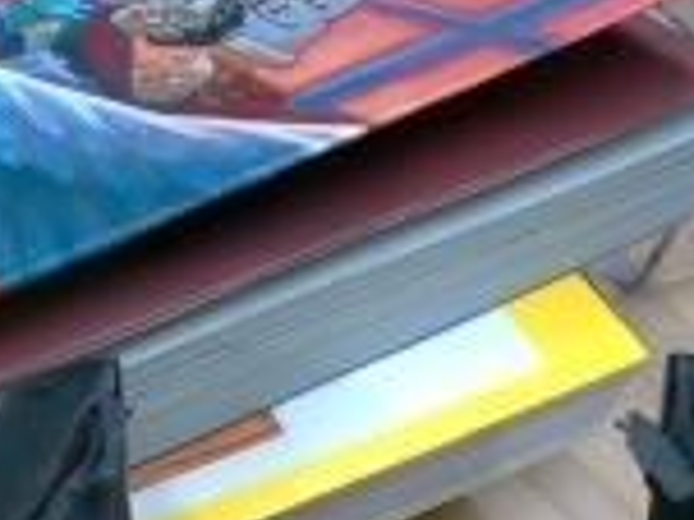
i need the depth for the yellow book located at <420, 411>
0.149 metres

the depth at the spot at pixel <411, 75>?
0.137 metres

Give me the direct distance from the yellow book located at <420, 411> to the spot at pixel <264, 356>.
0.027 metres

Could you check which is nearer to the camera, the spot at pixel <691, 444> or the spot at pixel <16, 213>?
The spot at pixel <691, 444>

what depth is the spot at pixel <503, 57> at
0.138 metres

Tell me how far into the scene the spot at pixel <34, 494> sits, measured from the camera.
0.071 metres

